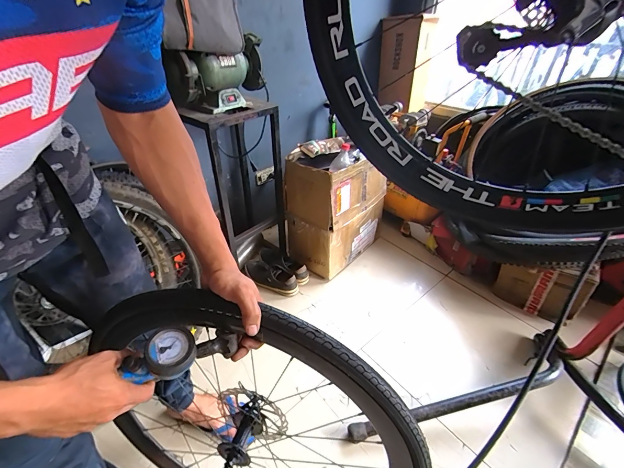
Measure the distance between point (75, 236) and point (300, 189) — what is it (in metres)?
0.860

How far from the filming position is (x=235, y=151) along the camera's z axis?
1301mm

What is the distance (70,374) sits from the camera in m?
0.352

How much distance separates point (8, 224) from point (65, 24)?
299 mm

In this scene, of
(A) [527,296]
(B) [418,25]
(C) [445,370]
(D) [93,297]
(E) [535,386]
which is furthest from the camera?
(B) [418,25]

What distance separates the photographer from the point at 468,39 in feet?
1.134

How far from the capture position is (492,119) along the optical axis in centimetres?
132.7

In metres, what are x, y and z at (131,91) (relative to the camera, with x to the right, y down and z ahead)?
(-0.192, -0.151, 0.325)

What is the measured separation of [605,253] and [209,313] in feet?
3.778

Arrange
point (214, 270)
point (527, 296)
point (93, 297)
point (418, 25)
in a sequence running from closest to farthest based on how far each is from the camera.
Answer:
point (214, 270)
point (93, 297)
point (527, 296)
point (418, 25)

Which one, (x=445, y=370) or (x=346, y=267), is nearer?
(x=445, y=370)

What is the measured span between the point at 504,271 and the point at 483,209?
0.905 metres

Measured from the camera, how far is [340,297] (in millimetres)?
1328

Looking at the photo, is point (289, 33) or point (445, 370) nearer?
point (445, 370)

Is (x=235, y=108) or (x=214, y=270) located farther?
(x=235, y=108)

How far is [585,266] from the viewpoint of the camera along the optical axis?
101.4cm

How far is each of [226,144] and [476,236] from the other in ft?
3.548

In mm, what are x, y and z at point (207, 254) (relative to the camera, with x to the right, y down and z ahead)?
(-148, 29, 433)

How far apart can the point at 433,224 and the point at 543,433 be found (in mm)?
841

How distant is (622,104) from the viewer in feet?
3.273

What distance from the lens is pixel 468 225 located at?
121.9cm

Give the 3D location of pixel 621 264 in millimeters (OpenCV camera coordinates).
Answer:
(1140, 111, 1128)

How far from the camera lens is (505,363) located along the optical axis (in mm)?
1064
